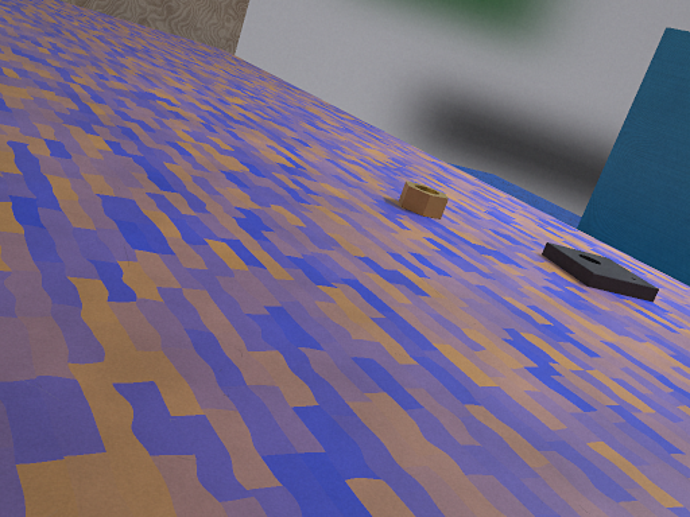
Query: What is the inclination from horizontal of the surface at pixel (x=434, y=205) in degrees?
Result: 89
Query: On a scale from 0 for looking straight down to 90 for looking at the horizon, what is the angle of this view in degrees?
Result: 74
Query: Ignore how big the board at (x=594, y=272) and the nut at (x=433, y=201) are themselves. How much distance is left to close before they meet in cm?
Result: 8
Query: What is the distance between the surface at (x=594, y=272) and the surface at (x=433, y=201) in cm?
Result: 12
